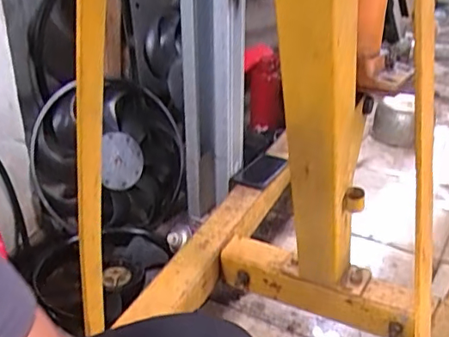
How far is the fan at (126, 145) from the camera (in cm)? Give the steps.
Edge pixels: (110, 78), (110, 229)
True size ≈ 34.1 cm
Size in pixels = 229 − 78 = 151 px
Focal length ≈ 530 px
Distance from the camera = focal length × true size / size in pixels = 530 × 34.1 / 151 = 119.7 cm
